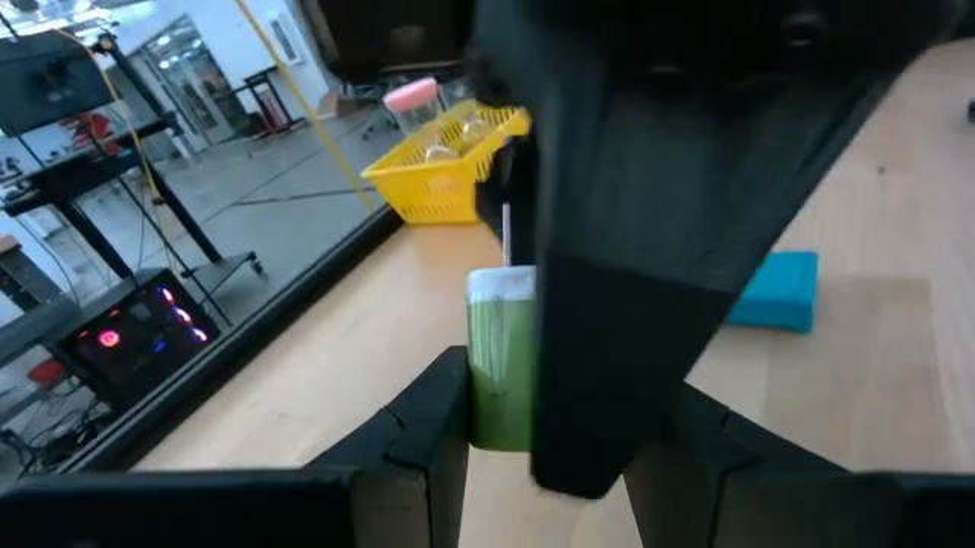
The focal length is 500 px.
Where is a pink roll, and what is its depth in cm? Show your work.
Position in the image: (415, 93)
Endpoints: (387, 106), (436, 85)
Apparent span = √((436 − 387)² + (106 − 85)²) = 53 px
Real span ≈ 4.2 cm
Distance from the camera = focal length × real span ÷ apparent span = 500 × 4.2 ÷ 53 = 39.6 cm
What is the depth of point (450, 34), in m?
0.129
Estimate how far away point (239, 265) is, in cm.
286.0
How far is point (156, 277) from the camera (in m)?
2.020
